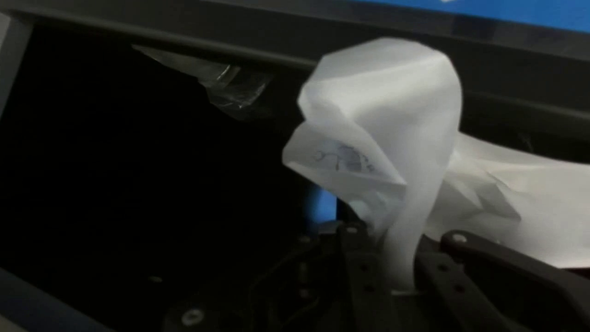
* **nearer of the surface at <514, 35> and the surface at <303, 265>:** The surface at <514, 35>
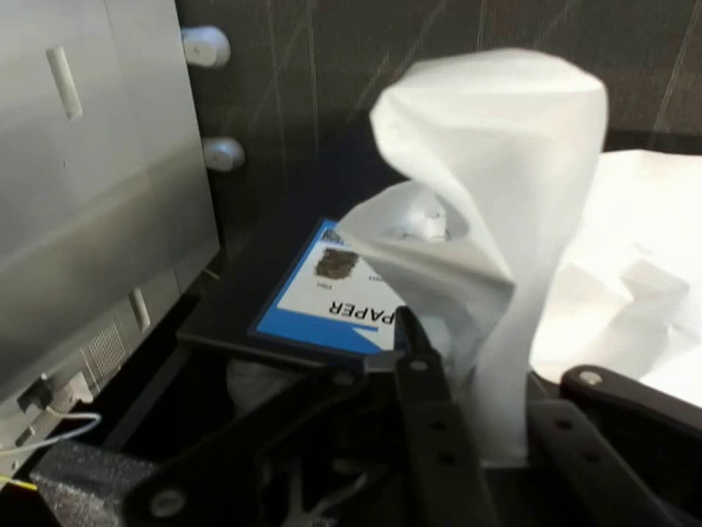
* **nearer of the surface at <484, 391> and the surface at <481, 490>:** The surface at <481, 490>
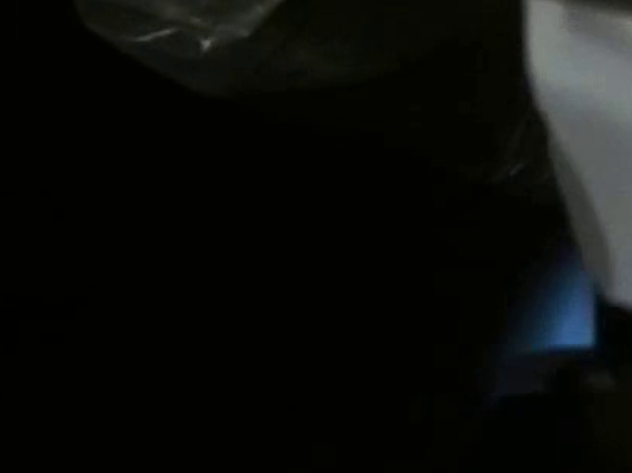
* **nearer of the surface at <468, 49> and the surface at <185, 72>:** The surface at <185, 72>
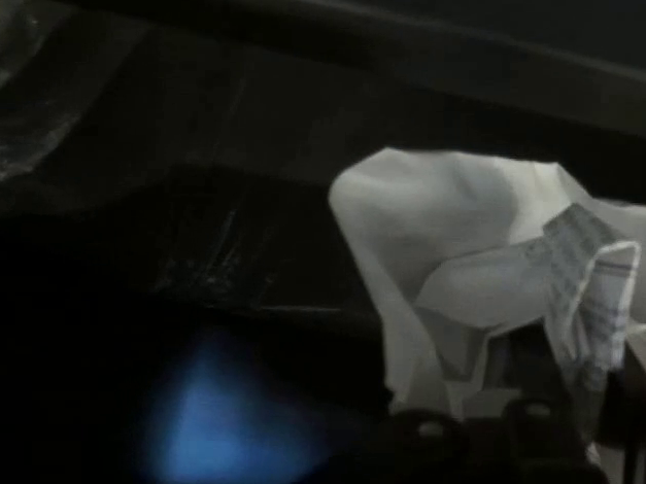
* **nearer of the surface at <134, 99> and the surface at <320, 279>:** The surface at <134, 99>
